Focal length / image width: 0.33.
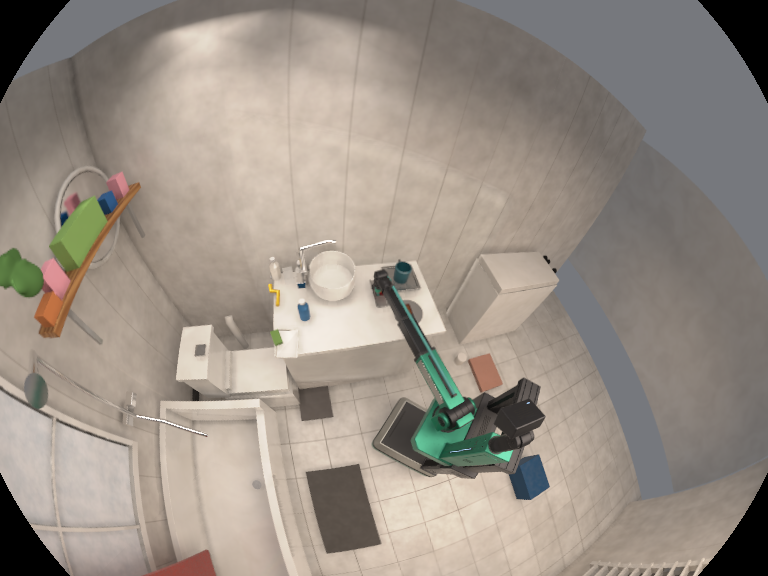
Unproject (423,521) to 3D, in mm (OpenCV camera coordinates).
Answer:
(313, 1851, 1423)

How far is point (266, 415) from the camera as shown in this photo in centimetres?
141.2

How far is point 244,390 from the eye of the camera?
1.536 m

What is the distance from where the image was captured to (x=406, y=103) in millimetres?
1037

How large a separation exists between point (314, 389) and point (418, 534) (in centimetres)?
153.4

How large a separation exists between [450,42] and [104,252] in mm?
2080

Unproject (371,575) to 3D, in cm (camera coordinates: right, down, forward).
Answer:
(-9.6, 220.4, 106.6)

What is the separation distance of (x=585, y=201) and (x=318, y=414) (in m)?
3.165

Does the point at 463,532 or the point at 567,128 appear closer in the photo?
the point at 567,128

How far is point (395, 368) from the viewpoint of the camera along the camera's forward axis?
2087mm

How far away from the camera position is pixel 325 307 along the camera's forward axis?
157.0 centimetres

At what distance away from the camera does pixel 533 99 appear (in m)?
1.065

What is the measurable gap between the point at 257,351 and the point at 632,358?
16.427 ft

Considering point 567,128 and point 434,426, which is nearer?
point 434,426

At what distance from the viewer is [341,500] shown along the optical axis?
146.3cm

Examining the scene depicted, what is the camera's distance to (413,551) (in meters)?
1.238

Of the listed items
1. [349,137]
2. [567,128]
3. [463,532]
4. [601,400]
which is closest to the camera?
[349,137]

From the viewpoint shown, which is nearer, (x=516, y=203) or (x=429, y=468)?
(x=429, y=468)

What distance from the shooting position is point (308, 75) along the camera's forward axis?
82.2 centimetres

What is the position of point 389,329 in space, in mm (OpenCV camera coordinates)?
(33, 251, 1538)

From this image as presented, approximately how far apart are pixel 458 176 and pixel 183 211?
1.688 metres

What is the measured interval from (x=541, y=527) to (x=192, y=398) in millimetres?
3426

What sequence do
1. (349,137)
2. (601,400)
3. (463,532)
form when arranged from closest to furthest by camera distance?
(349,137) < (463,532) < (601,400)
